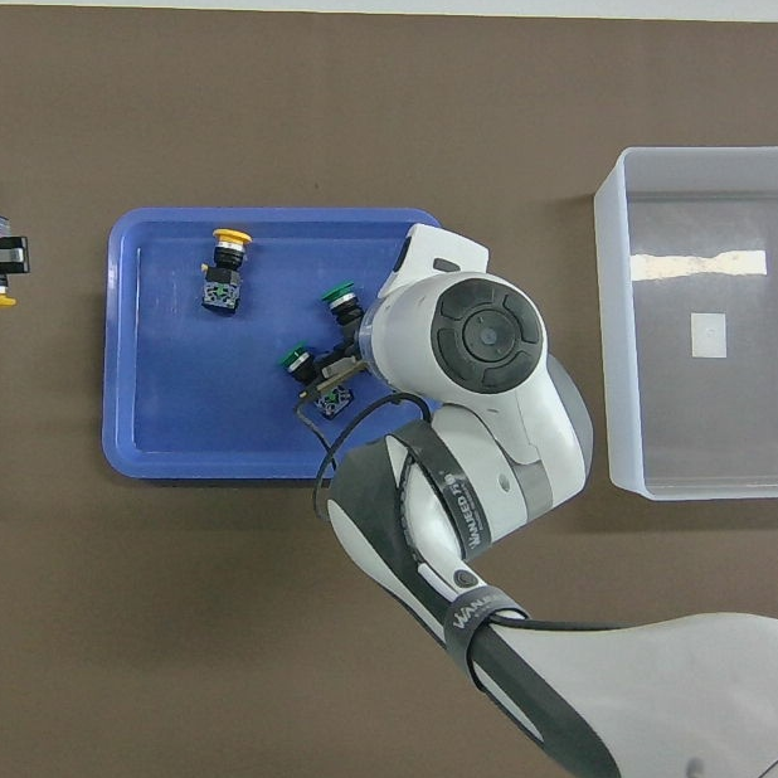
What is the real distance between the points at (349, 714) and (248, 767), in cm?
10.8
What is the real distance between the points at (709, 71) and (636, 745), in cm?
75.8
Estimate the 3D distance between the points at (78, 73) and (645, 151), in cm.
60.0
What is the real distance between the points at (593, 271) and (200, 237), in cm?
40.6
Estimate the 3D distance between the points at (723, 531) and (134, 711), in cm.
60.3
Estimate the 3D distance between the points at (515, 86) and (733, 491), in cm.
47.3
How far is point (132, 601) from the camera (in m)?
0.847
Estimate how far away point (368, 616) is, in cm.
84.8
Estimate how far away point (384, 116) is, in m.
0.919
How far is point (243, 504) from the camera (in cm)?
85.7
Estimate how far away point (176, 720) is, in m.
0.827
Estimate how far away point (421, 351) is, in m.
0.536
